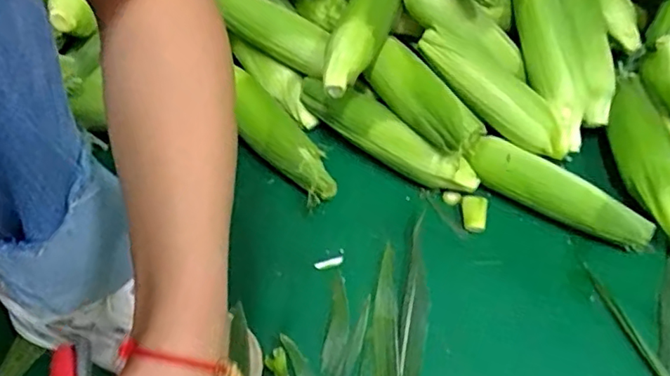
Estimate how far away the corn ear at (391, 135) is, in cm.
62.6
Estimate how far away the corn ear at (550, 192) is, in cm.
58.7
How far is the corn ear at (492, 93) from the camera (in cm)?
59.8
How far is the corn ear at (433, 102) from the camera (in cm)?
60.9
